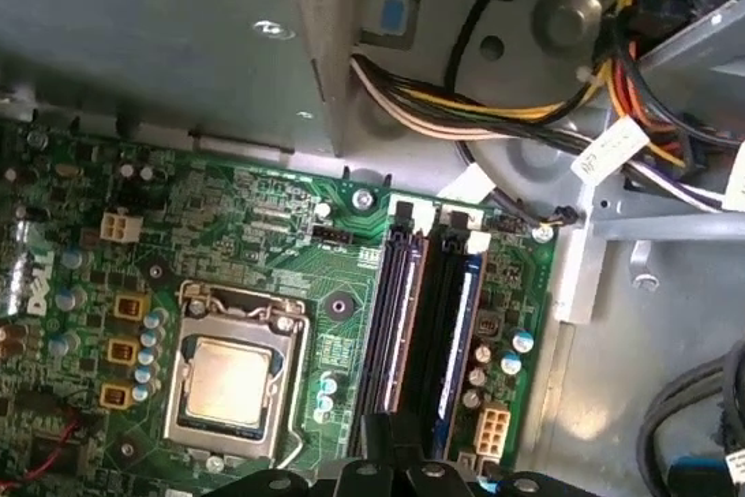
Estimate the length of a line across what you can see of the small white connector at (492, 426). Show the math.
Real span: about 2.0 cm
Opposite edges: (486, 459), (496, 409)
Span in the image = sqrt((496 - 486)^2 + (459 - 409)^2) = 51 px
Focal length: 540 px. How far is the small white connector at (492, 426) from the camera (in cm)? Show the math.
Depth = focal length * real span / span in the image = 540 * 2.0 / 51 = 21.2 cm
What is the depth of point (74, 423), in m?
0.22
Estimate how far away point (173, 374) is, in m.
0.21
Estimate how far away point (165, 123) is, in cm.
21.3
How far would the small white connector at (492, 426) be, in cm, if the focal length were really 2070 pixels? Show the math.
Depth = focal length * real span / span in the image = 2070 * 2.0 / 51 = 81.2 cm
